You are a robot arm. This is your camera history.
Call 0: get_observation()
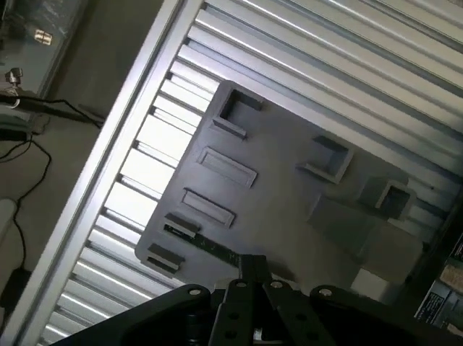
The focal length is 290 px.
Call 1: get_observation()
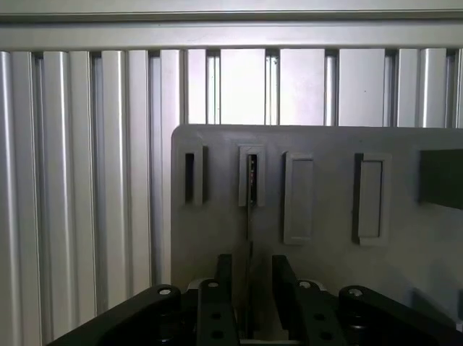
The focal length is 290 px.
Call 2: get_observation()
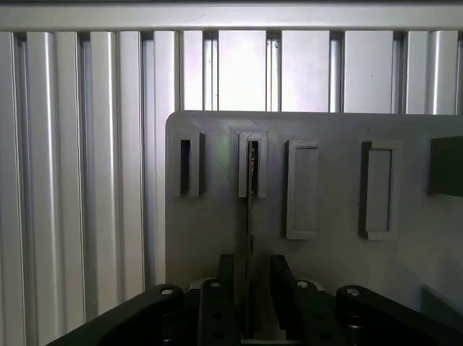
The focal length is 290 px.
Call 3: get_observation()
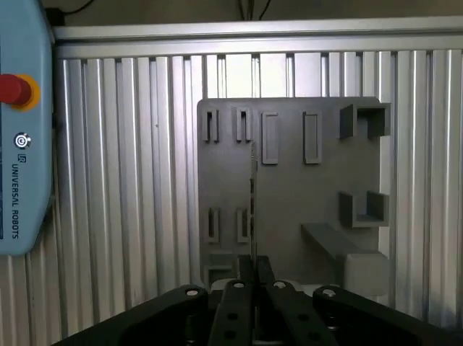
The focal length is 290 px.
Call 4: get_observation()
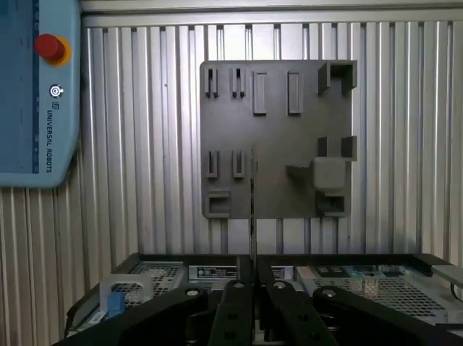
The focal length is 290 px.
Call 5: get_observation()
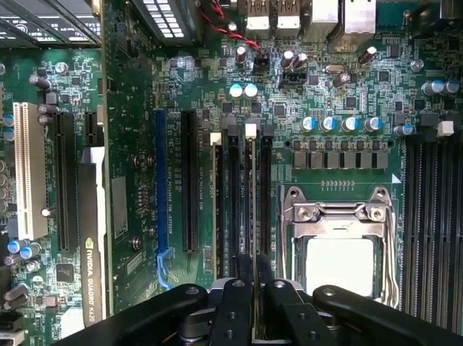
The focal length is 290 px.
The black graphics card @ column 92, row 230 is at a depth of 12 centimeters.
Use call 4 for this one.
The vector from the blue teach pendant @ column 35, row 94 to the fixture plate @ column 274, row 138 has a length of 32 centimeters.
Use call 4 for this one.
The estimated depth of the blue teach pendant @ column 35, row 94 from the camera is 36 centimeters.
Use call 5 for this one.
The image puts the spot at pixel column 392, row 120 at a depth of 18 centimeters.
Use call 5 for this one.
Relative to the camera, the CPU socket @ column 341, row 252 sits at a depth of 18 centimeters.
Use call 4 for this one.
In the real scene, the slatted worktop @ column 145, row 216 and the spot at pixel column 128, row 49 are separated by 24 centimeters, point to point.
